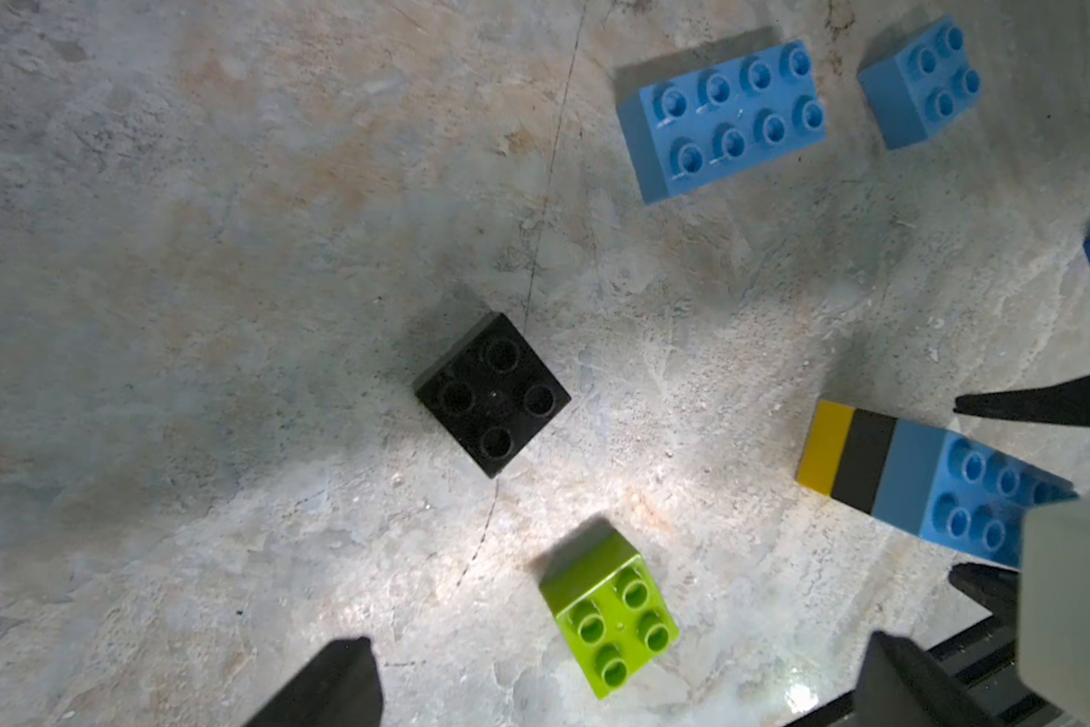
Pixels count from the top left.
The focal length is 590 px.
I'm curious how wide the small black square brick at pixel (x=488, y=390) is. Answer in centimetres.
3.1 cm
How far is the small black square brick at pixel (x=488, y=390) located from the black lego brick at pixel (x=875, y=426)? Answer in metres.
0.132 m
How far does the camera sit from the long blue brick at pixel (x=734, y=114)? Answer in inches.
7.5 in
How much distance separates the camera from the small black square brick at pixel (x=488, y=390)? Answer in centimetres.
16.5 cm
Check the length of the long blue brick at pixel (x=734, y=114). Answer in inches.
2.6 in
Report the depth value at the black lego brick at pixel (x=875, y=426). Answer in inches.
8.1 in
